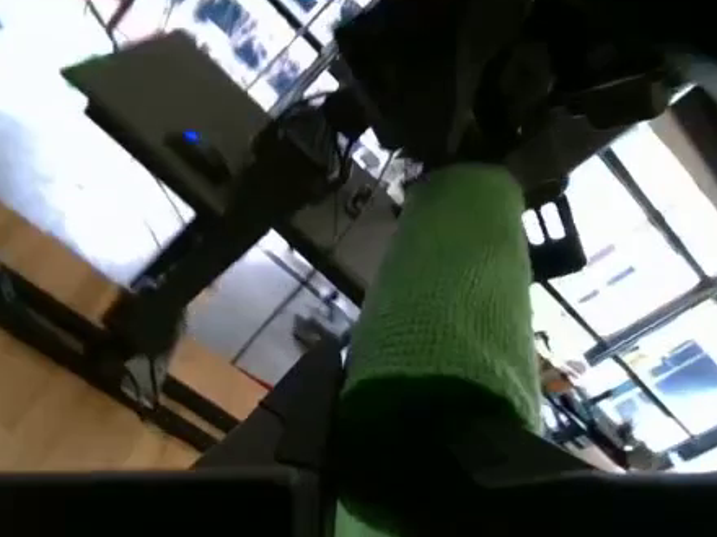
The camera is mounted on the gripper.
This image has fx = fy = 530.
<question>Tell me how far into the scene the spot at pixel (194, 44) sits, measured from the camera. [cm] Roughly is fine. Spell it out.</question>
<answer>one hundred twenty-nine centimetres</answer>
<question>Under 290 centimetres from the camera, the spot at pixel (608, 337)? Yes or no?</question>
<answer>no</answer>
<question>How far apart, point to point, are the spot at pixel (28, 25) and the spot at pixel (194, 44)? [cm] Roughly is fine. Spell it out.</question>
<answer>one hundred seventy-four centimetres</answer>
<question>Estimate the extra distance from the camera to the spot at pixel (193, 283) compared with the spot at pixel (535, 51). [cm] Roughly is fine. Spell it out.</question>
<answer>forty centimetres</answer>
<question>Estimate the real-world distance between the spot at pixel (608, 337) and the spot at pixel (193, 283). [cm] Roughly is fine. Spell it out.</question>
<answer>three hundred eighty-five centimetres</answer>
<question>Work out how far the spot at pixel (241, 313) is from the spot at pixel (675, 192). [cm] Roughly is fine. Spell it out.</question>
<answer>two hundred eighty-three centimetres</answer>
